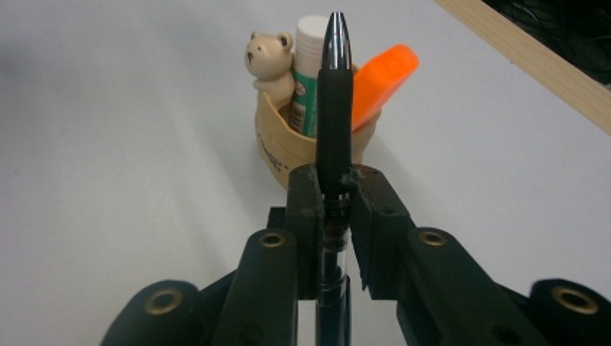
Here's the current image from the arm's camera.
### I'd like to know which is nearer the camera: the black pen at 333,108 or the surface at 18,32.
the black pen at 333,108

### What's the distance from my viewpoint to the surface at 146,183?
23.3 cm

### What is the distance between the camera and the surface at 505,199?
24.3 cm

